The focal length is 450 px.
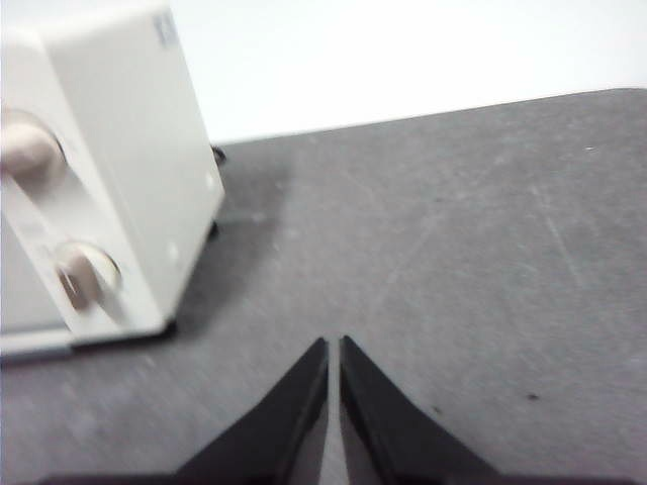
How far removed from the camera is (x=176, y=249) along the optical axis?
32.9 centimetres

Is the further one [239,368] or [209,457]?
[239,368]

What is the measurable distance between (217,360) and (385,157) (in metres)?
0.355

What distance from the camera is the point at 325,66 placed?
65.5 centimetres

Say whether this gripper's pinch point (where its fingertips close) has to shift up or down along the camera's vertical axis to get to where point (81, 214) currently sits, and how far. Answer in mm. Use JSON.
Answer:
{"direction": "up", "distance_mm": 44}

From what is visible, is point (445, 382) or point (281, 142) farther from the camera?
point (281, 142)

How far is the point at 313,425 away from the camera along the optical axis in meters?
0.088

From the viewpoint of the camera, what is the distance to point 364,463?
0.080 metres

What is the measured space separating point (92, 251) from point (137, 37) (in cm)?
15.0

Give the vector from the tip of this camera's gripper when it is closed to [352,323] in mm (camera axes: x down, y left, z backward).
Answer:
(28, -14, -195)

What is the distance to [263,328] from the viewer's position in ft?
1.075

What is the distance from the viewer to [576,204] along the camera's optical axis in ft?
1.342

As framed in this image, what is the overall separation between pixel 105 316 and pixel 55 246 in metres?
0.055

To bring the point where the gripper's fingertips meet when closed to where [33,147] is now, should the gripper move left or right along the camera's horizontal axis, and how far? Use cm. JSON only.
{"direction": "left", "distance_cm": 14.7}

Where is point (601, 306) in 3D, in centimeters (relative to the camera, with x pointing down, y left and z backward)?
(4.3, -17.5, -29.8)

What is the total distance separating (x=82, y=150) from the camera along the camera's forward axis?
235 mm

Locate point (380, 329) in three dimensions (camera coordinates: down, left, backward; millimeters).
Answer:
(60, -33, -309)

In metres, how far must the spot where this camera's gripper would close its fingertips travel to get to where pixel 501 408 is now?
0.163

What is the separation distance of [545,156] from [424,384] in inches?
13.73

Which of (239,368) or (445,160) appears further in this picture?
(445,160)

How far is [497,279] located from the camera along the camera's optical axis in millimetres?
337

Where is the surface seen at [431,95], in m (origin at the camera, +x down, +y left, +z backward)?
(-0.217, -0.148, -0.679)

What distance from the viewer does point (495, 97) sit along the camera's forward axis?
2.234 ft

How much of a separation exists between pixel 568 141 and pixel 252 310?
16.32 inches

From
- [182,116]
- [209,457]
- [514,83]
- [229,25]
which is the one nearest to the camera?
[209,457]

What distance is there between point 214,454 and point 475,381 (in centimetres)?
22.4

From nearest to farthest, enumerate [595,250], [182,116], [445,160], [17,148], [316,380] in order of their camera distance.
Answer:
[316,380]
[17,148]
[595,250]
[182,116]
[445,160]
